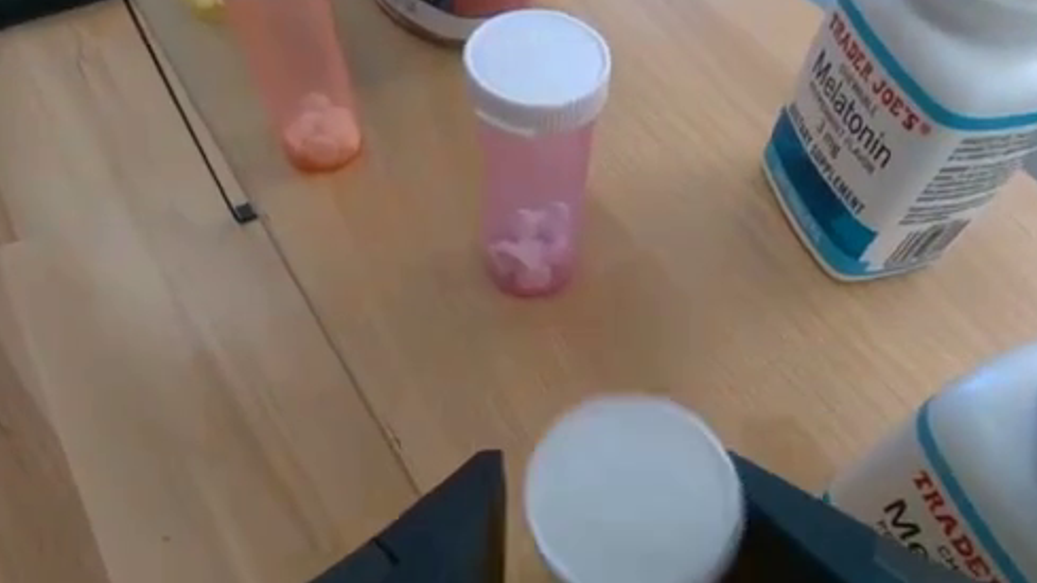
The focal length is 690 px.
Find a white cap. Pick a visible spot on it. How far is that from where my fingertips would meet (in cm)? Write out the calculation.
Where the fingertips would meet: pixel (614, 475), depth ≈ 10.9 cm
White cap: pixel (630, 505), depth ≈ 8.3 cm
Forward = object depth - fingertip depth = 8.3 - 10.9 = -2.6 cm
Right of the fingertips ≈ -0.1 cm
Down from the fingertips ≈ -0.1 cm
Total distance = √(forward² + right² + down²) = √((-2.6)² + (-0.1)² + (-0.1)²) = 2.6 cm
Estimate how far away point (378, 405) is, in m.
0.154
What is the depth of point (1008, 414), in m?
0.091
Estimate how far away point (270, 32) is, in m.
0.150
